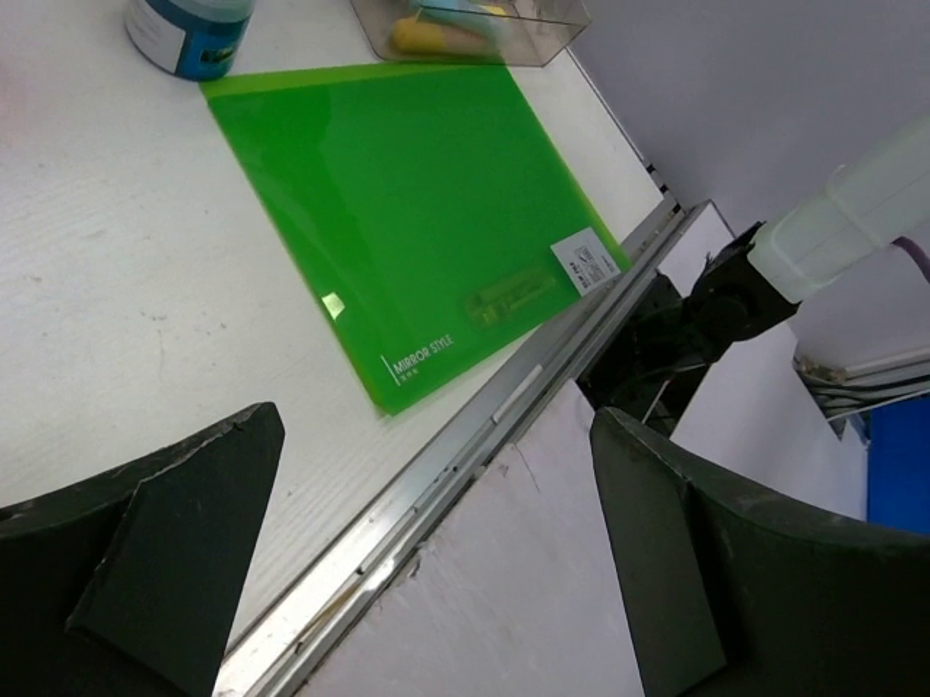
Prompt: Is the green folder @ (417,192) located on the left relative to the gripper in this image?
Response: Yep.

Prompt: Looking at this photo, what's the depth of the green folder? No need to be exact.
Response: Depth: 44 cm.

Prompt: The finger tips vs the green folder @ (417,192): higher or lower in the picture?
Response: In the picture, the finger tips appear lower than the green folder @ (417,192).

